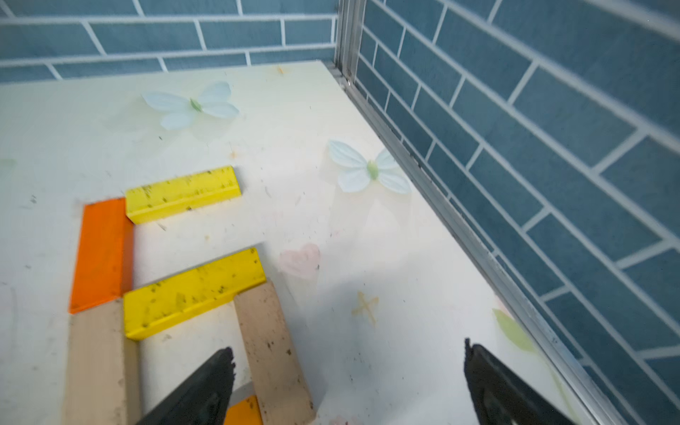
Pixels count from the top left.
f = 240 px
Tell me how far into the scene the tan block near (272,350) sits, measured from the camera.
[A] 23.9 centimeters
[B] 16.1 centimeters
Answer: B
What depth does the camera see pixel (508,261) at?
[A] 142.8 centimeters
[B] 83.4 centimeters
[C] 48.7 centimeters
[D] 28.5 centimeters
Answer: D
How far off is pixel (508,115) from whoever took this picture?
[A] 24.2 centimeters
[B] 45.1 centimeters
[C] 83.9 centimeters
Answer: A
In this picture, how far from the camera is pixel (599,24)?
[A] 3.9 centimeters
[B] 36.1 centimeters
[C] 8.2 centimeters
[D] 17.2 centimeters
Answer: D
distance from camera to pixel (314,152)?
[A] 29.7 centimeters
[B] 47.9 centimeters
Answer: A
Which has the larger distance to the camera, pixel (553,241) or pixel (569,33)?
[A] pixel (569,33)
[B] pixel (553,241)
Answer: B
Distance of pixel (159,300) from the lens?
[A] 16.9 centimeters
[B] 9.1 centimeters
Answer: A
